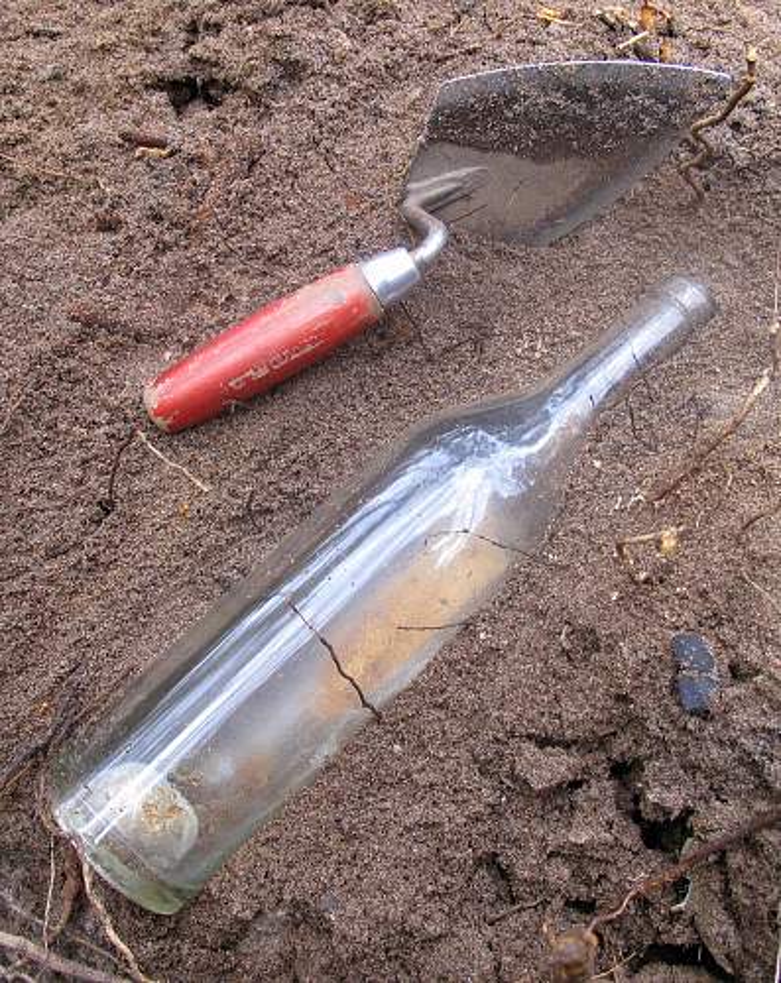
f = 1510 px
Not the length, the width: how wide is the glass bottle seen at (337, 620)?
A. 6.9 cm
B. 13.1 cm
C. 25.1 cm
A
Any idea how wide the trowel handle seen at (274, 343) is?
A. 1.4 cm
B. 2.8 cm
B
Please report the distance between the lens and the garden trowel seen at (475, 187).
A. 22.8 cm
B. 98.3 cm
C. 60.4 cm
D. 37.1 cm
C
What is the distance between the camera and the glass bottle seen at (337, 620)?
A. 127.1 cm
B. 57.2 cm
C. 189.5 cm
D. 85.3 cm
B
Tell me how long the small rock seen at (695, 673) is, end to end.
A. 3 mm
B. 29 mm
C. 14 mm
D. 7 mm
B
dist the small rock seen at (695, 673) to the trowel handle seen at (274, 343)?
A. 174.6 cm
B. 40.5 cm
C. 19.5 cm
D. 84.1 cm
C
